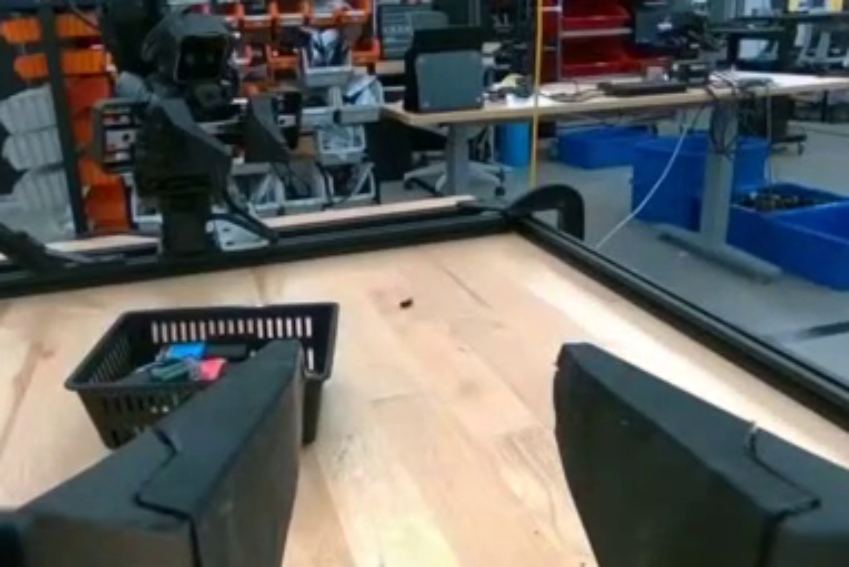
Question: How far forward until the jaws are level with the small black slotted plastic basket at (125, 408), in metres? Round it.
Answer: 0.27 metres

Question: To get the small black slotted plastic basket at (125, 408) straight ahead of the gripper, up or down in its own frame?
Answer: down

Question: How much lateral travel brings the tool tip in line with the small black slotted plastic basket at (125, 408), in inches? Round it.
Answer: 6 inches left

